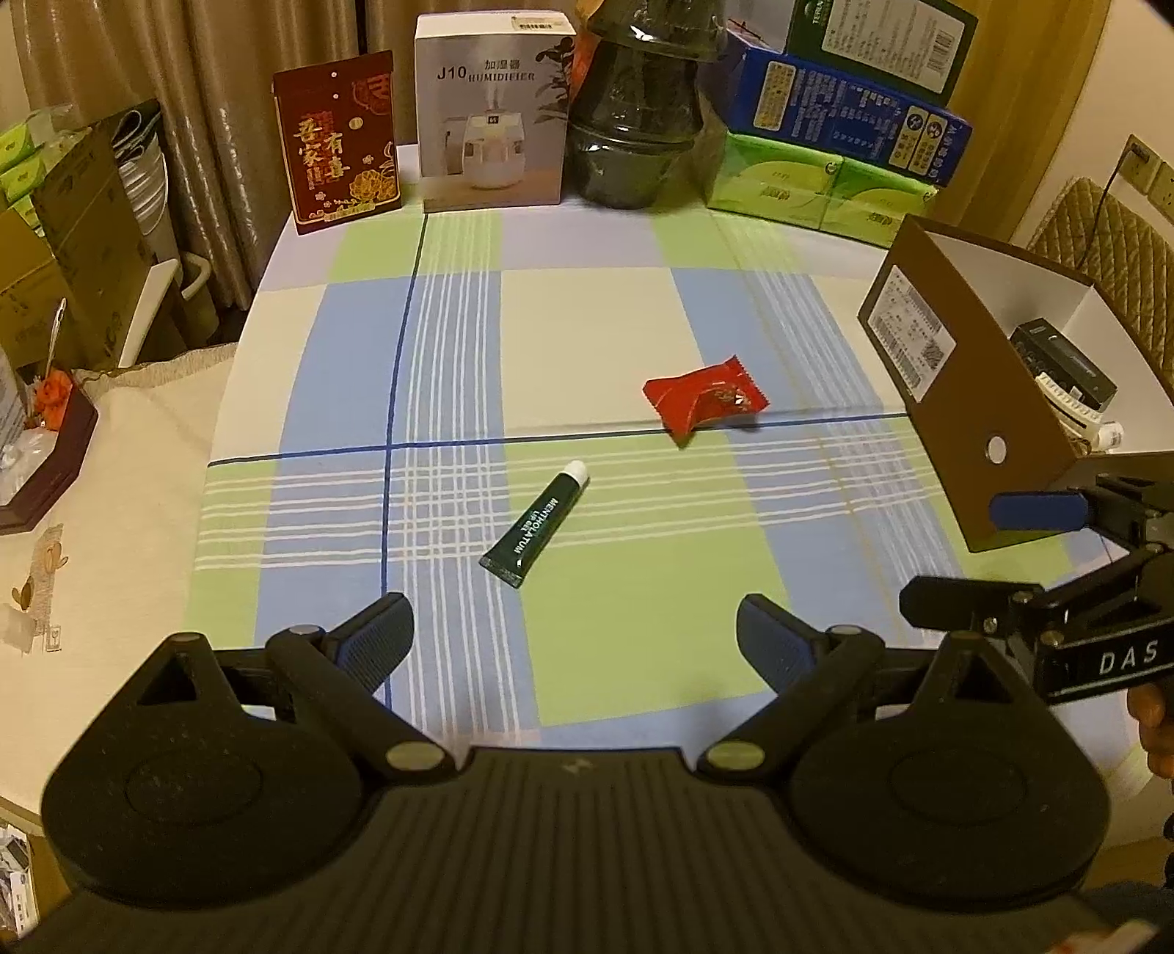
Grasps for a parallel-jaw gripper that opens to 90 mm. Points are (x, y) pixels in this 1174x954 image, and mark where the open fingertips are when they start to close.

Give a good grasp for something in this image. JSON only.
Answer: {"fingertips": [[520, 499], [575, 528]]}

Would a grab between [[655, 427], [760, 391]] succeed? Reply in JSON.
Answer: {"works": true}

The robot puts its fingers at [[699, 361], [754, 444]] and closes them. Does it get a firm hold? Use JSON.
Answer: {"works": true}

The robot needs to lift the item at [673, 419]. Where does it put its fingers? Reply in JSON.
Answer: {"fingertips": [[680, 365], [735, 446]]}

